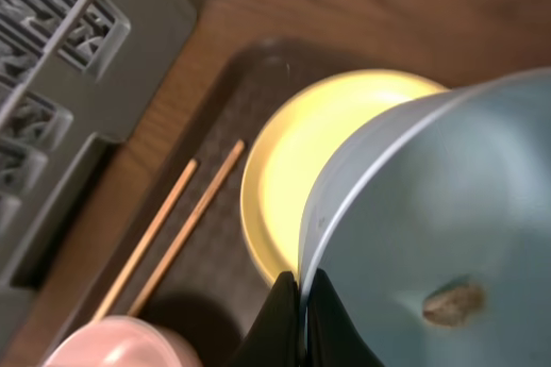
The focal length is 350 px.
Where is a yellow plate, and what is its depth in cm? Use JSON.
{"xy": [316, 120], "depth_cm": 28.3}
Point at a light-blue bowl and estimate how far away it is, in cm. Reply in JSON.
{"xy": [477, 189], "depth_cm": 13.4}
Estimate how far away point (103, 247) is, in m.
0.306
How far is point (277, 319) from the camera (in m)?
0.067
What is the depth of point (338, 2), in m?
0.331
